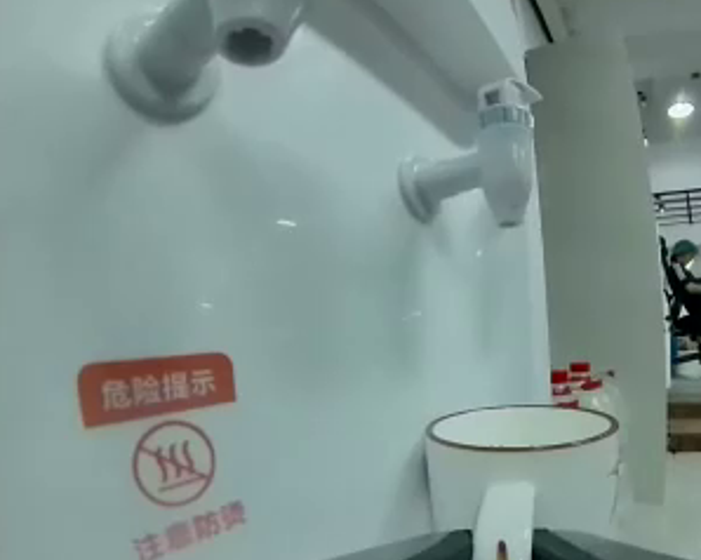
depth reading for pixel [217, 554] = 3.3 inches
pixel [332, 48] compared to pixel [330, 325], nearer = pixel [330, 325]
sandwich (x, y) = sandwich not found
